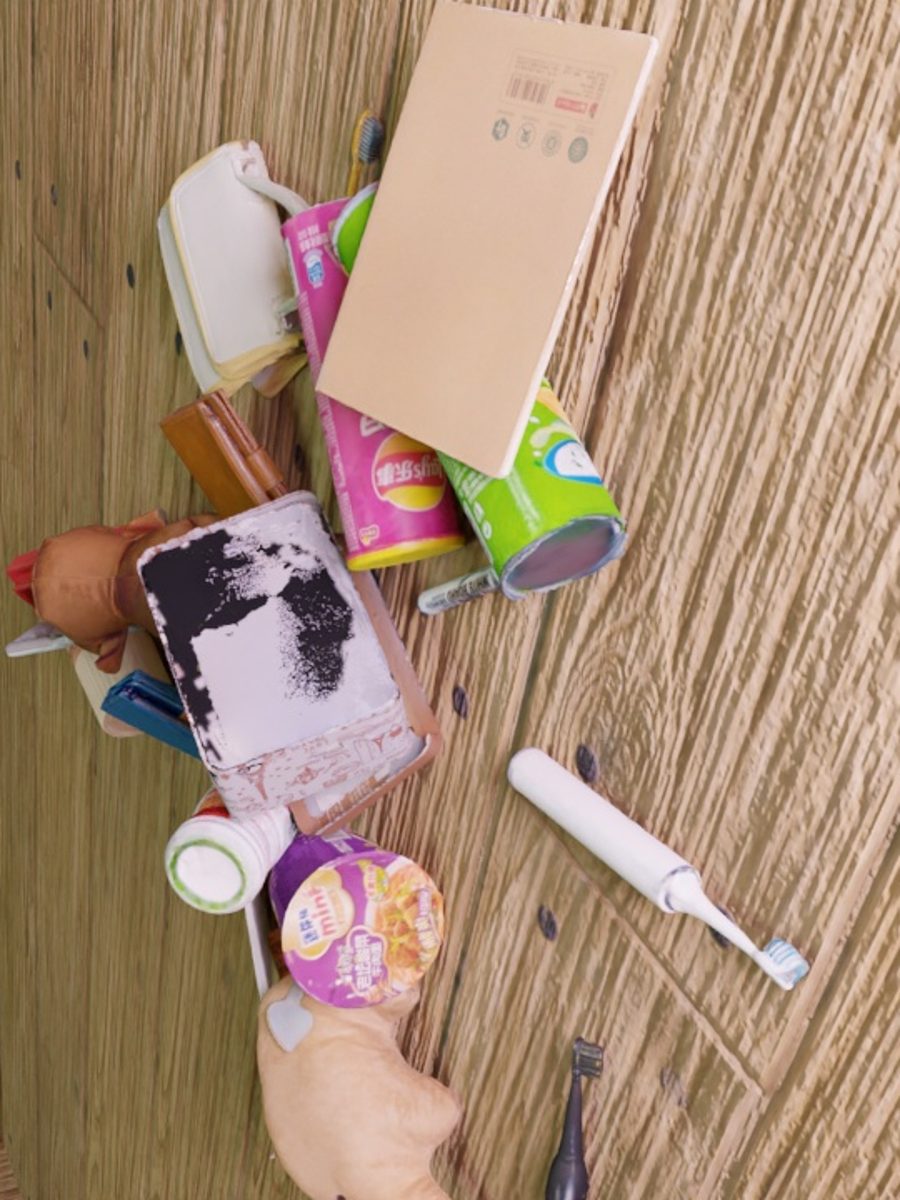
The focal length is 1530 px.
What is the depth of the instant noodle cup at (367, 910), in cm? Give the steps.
Opposite edges: (269, 900), (444, 900)
Actual span across the line of sight ~ 12.0 cm
Span in the image = 444 - 269 = 175 px
Depth = focal length * actual span / span in the image = 1530 * 12.0 / 175 = 104.9 cm
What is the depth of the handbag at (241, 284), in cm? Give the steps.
Opposite edges: (242, 141), (228, 396)
Actual span across the line of sight ~ 17.9 cm
Span in the image = sqrt((242 - 228)**2 + (396 - 141)**2) = 255 px
Depth = focal length * actual span / span in the image = 1530 * 17.9 / 255 = 107.4 cm
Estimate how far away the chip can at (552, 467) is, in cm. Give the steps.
Opposite edges: (374, 185), (474, 597)
Actual span across the line of sight ~ 22.2 cm
Span in the image = sqrt((474 - 374)**2 + (597 - 185)**2) = 424 px
Depth = focal length * actual span / span in the image = 1530 * 22.2 / 424 = 80.1 cm
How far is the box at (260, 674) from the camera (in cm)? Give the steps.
Opposite edges: (238, 513), (340, 795)
Actual span across the line of sight ~ 20.0 cm
Span in the image = sqrt((340 - 238)**2 + (795 - 513)**2) = 300 px
Depth = focal length * actual span / span in the image = 1530 * 20.0 / 300 = 102.0 cm
